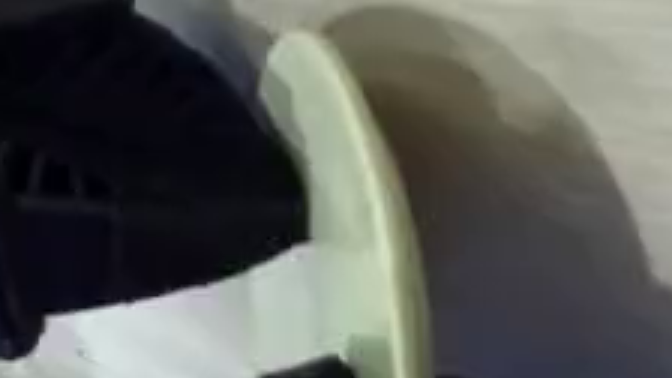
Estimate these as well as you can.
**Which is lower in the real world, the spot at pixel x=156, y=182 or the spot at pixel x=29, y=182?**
spot at pixel x=156, y=182

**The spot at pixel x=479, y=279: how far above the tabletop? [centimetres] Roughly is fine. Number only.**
0

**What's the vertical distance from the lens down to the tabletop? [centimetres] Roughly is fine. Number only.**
14

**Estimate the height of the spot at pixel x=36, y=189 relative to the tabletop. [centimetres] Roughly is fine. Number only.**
6

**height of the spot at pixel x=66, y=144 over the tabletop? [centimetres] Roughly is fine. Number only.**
5

